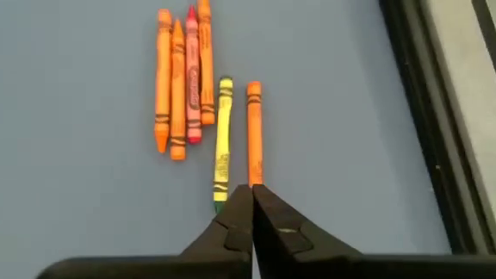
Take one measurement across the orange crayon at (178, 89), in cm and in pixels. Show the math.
Actual size ≈ 9.2 cm
Opposite edges: (178, 19), (178, 159)
Apparent size = 159 - 19 = 140 px
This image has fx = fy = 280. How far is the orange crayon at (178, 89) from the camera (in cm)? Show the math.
Distance = focal length × actual size / apparent size = 280 × 9.2 / 140 = 18.4 cm
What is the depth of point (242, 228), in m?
0.071
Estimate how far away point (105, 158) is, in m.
0.174
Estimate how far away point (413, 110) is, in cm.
20.0
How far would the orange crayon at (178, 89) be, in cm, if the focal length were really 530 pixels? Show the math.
Distance = focal length × actual size / apparent size = 530 × 9.2 / 140 = 34.8 cm
